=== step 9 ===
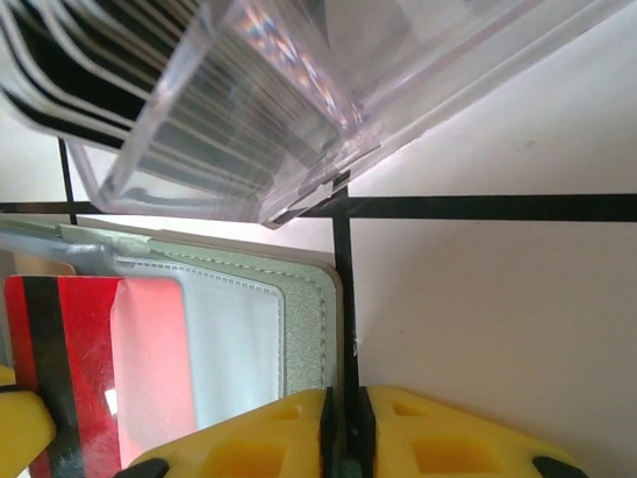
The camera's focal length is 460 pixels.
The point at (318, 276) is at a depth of 9.3 centimetres.
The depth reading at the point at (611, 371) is 6.6 centimetres.
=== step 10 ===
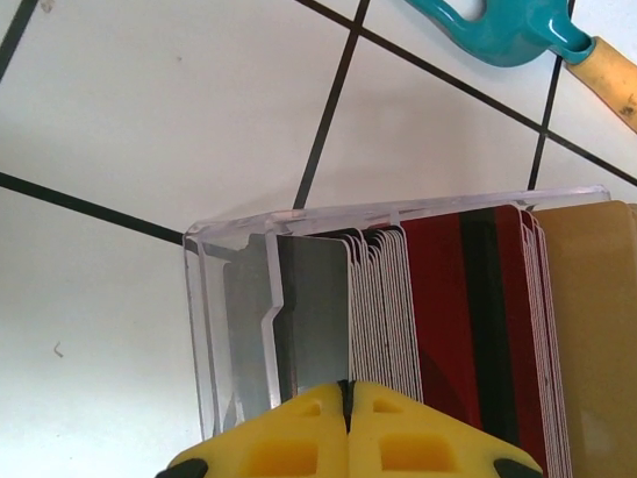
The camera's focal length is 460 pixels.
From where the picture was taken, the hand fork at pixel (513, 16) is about 19.8 centimetres away.
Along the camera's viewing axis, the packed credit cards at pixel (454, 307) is 11.1 centimetres out.
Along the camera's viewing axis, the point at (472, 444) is 6.5 centimetres out.
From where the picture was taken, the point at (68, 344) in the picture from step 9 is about 12.9 centimetres away.
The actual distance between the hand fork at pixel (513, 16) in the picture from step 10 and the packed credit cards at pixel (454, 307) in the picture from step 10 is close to 15.3 centimetres.
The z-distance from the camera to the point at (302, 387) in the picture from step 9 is 9.7 centimetres.
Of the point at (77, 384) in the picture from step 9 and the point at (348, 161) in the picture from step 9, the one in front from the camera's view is the point at (348, 161) in the picture from step 9.
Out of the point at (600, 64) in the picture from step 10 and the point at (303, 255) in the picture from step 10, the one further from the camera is the point at (600, 64) in the picture from step 10.
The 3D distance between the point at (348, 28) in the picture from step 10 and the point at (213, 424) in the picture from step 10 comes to 15.3 centimetres.
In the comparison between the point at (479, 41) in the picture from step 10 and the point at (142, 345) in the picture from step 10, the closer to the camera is the point at (142, 345) in the picture from step 10.
